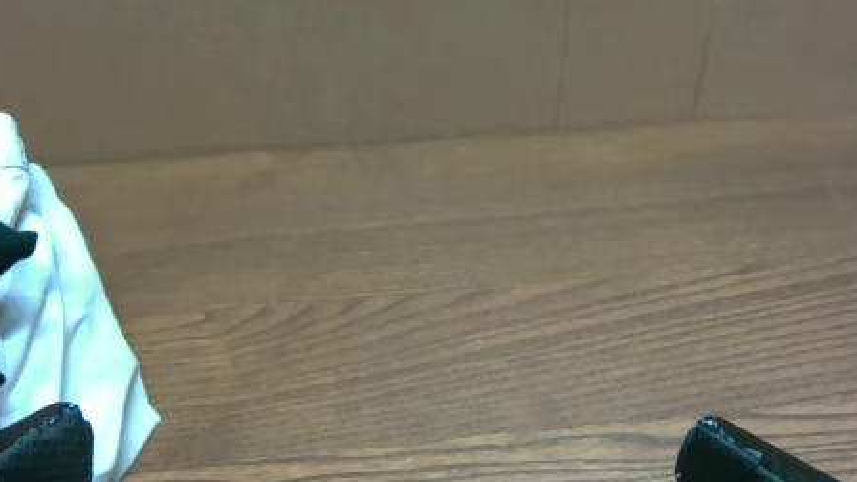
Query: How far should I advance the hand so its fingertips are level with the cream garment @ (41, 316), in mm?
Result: 186 mm
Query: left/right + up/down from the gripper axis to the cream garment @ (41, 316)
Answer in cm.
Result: left 17.5 cm, down 10.8 cm
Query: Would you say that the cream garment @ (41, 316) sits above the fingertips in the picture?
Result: yes
